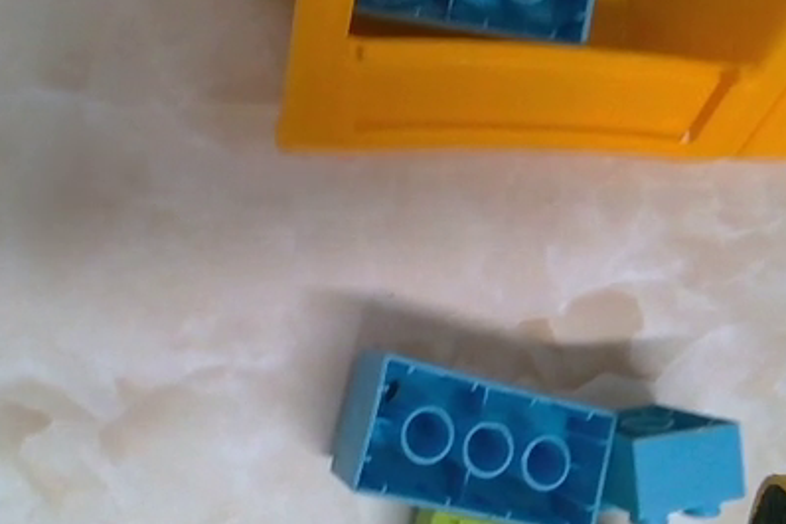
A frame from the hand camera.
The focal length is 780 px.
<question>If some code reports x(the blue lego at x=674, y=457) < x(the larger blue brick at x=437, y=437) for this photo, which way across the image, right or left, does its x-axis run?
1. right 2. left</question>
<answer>2</answer>
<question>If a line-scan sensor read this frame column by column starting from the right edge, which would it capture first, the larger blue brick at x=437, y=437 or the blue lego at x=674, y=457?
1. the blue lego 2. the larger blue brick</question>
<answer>1</answer>
